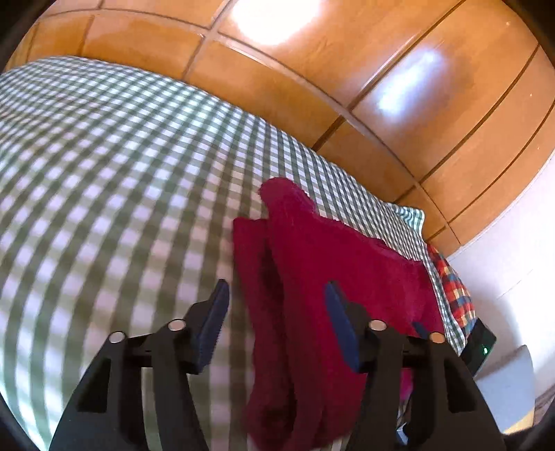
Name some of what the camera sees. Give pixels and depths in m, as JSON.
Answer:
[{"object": "red plaid fabric", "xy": [453, 290], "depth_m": 0.546}]

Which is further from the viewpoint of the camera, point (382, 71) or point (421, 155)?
point (421, 155)

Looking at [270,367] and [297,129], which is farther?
[297,129]

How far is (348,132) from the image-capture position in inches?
20.36

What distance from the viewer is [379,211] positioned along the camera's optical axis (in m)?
0.539

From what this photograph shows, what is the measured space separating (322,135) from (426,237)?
30.19 inches

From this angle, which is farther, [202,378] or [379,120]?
[379,120]

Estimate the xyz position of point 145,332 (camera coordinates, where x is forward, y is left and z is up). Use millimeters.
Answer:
(114, 90, -68)

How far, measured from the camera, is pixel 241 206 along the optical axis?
9.61 inches

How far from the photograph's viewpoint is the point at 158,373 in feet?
0.163

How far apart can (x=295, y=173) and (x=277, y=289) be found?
0.243m

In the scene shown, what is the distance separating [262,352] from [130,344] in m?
0.104

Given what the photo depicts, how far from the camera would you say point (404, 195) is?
68.5 cm

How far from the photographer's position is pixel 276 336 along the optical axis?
0.498ft

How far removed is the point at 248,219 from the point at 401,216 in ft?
2.329

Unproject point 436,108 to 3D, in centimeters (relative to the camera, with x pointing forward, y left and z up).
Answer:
(42.0, -46.7, 36.5)

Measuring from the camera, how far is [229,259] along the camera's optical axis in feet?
0.633

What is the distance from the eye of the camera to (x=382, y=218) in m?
0.533
